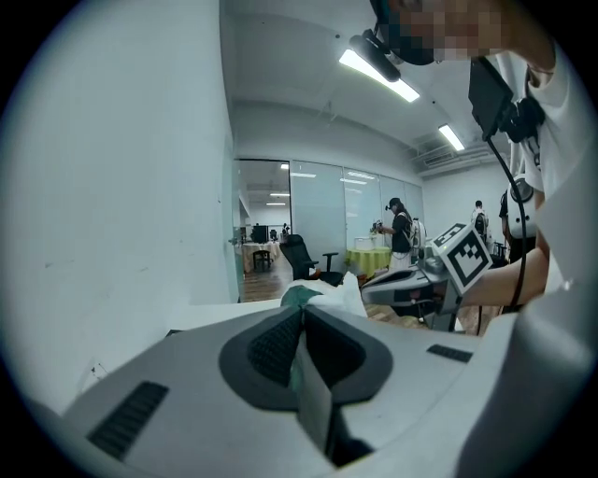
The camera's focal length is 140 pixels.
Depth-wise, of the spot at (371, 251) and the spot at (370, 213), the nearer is the spot at (371, 251).
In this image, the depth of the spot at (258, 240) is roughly 3.16 metres.
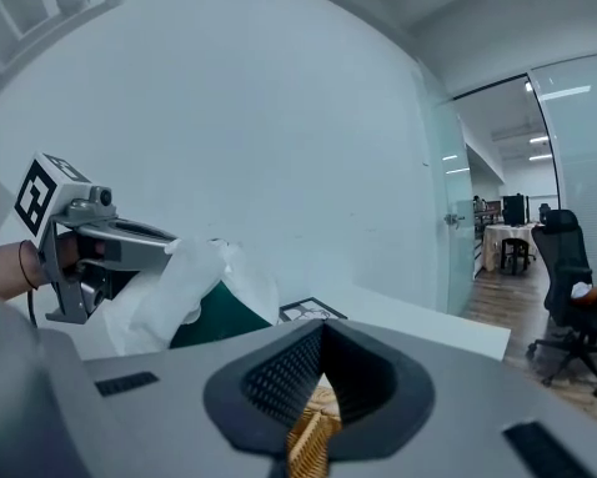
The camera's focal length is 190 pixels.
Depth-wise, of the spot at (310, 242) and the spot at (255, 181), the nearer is the spot at (255, 181).
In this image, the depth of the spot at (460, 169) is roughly 1.21 metres.
